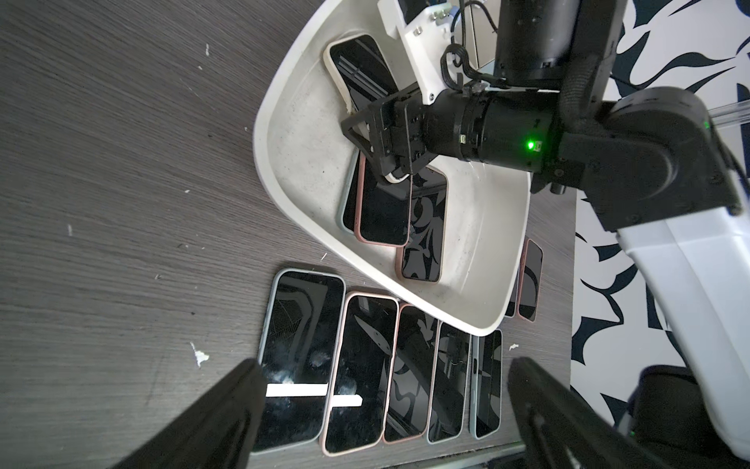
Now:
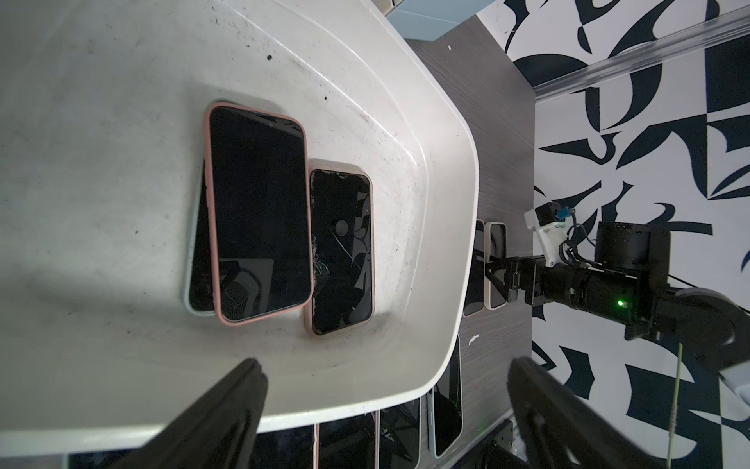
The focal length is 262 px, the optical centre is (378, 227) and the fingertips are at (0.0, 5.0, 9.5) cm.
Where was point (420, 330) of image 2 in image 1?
[474, 299]
